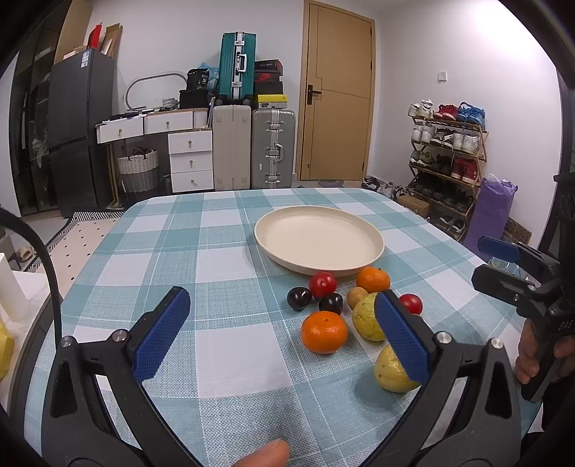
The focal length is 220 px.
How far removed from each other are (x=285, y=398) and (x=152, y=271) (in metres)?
0.24

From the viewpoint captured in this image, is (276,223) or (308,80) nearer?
(276,223)

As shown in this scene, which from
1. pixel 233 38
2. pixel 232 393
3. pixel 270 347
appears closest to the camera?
pixel 232 393

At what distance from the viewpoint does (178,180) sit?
1789 millimetres

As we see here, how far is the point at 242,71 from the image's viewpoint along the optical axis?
5.629 ft

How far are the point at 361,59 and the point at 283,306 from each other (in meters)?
3.05

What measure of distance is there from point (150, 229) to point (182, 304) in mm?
353

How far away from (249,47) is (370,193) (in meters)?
1.97

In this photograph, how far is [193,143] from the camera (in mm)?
1680

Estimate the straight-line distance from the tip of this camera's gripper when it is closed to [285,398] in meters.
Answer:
0.11

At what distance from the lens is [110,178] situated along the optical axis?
1.56m

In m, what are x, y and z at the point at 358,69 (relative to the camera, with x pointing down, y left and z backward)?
(-1.954, -0.964, -2.155)

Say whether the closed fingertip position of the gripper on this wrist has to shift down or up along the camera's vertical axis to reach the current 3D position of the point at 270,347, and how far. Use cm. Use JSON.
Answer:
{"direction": "down", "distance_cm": 8.5}

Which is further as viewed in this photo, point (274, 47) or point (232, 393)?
point (274, 47)

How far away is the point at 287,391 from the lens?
0.15 metres

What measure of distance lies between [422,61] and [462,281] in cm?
263.0

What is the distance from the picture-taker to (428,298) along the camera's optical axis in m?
0.26

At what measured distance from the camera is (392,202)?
2.068 ft

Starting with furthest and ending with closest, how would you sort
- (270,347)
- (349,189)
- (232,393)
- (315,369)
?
(349,189) > (270,347) > (315,369) > (232,393)

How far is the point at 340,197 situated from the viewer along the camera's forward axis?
0.62 m

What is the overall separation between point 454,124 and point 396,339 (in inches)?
82.44

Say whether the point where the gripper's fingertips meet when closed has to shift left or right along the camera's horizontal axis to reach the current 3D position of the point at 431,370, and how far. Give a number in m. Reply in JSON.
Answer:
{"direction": "right", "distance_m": 0.048}

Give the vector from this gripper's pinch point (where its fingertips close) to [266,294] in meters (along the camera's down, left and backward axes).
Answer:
(0.050, 0.018, -0.133)

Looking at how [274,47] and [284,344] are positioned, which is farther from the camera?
[274,47]

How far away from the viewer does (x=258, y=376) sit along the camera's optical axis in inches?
6.37

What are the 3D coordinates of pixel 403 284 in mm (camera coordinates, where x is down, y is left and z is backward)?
(88, -182, -286)

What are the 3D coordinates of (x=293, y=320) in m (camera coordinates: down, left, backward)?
(0.105, -0.013, -0.227)
